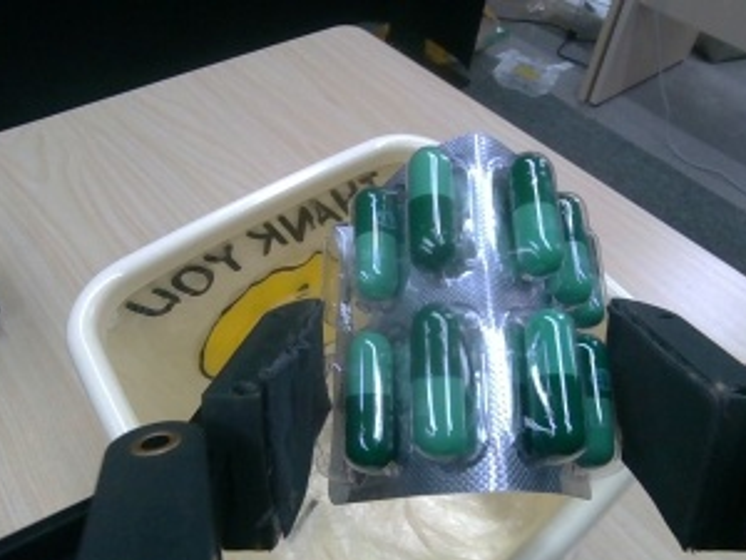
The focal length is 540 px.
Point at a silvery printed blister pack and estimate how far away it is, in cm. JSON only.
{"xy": [463, 292], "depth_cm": 8.9}
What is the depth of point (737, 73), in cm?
193.8
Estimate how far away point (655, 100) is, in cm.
177.6
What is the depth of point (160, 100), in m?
0.484
